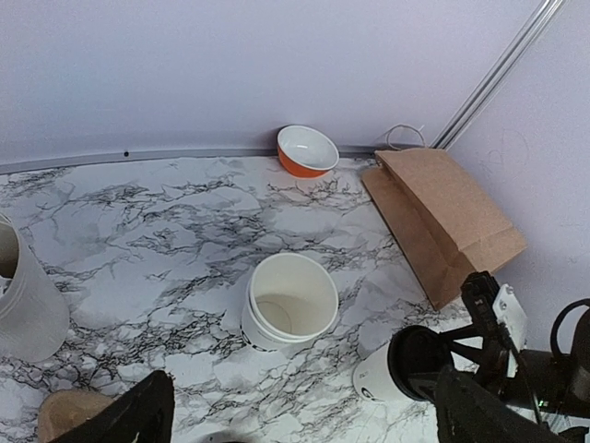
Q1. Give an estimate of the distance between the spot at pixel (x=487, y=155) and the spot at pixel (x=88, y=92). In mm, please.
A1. Around 853 millimetres, point to point.

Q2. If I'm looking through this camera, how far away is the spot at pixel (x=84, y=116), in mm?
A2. The camera is 386 millimetres from the spot at pixel (x=84, y=116).

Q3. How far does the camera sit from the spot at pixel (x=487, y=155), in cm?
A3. Looks like 68.1 centimetres.

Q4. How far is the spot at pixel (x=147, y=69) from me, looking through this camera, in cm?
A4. 37.5 centimetres, roughly.

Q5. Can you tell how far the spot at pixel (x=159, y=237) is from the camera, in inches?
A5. The camera is 15.9 inches from the spot at pixel (x=159, y=237).

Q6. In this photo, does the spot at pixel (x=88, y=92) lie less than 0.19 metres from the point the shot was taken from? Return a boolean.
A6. false

